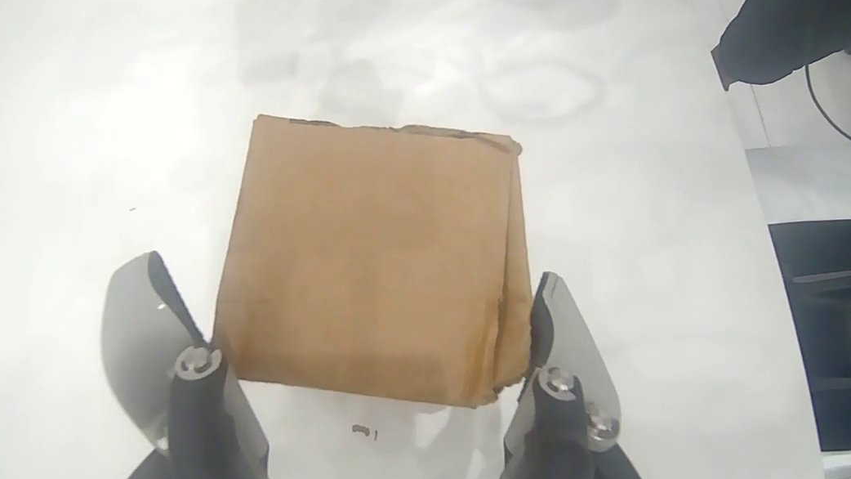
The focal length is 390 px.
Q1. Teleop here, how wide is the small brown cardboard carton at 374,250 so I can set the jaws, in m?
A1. About 0.085 metres.

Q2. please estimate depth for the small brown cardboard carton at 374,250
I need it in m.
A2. About 0.108 metres.

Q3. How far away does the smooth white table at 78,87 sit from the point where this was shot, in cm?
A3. About 23.4 centimetres.

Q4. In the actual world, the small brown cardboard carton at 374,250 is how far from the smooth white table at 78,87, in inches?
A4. About 9.9 inches.

